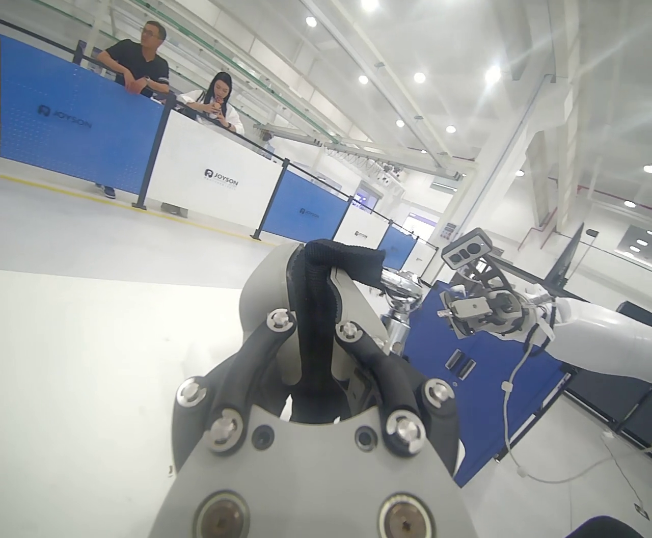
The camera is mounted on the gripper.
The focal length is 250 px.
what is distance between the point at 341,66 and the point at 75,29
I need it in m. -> ~4.30 meters.
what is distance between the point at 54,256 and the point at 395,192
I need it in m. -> ~6.44 meters.
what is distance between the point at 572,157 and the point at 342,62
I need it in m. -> ~4.61 meters.
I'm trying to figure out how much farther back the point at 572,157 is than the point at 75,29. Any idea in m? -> ~1.14 meters.
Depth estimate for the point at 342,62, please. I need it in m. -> ~4.50 meters.
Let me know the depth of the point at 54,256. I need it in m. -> ~1.35 meters.
